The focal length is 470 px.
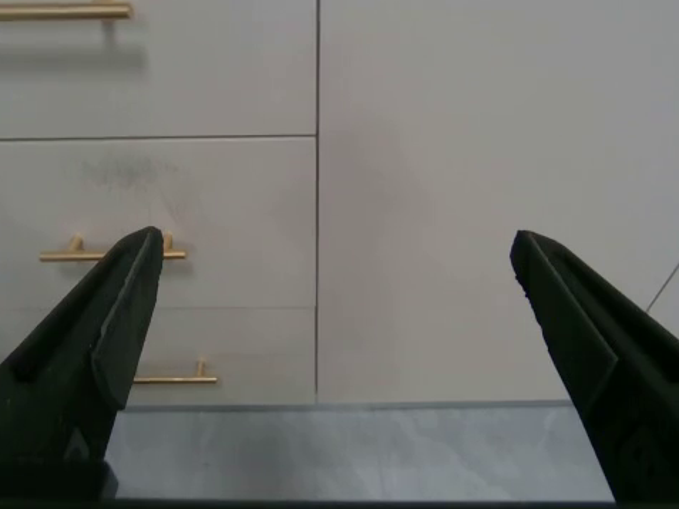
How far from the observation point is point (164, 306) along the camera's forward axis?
0.515m

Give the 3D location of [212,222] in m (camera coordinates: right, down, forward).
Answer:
(-0.121, -0.030, 0.436)

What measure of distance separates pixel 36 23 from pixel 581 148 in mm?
427

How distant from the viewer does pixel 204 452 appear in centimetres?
70.0

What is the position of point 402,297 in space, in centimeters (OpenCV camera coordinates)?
(6.8, 4.8, 51.9)

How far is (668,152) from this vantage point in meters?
0.405

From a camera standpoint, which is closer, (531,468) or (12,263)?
(12,263)

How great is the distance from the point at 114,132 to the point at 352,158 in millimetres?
198

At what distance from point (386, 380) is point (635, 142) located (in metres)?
0.394

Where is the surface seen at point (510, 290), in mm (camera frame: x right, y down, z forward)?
(185, 40, 522)

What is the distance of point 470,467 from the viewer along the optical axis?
0.679 meters

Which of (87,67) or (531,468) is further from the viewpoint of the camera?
(531,468)

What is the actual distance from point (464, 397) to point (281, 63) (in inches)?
20.70

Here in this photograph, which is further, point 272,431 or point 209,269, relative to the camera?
point 272,431

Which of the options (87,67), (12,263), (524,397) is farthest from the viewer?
(524,397)

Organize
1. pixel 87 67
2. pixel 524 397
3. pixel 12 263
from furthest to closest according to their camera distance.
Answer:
pixel 524 397 → pixel 12 263 → pixel 87 67

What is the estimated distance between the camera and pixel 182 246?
455 mm

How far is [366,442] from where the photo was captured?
2.308ft

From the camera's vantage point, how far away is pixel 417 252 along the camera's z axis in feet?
1.554

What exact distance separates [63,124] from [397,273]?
33.8 cm

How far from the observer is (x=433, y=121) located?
0.376m

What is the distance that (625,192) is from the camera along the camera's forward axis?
43.3 centimetres

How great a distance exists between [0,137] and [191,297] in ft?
0.768
